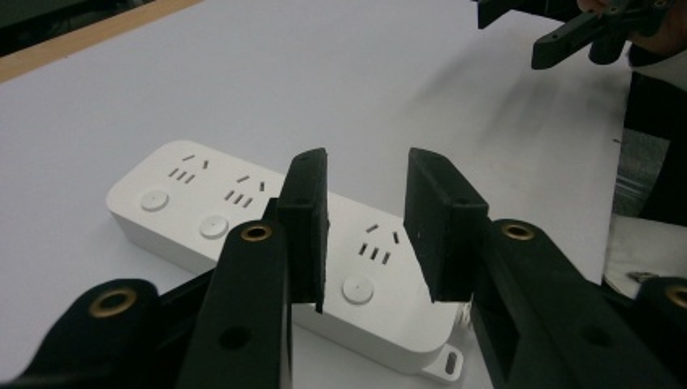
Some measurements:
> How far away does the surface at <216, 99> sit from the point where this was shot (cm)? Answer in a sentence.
It's 31.8cm away.
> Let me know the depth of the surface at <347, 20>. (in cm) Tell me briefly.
Roughly 43.6cm.
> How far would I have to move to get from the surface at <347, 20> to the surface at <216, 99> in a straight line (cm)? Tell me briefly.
Looks like 21.4cm.
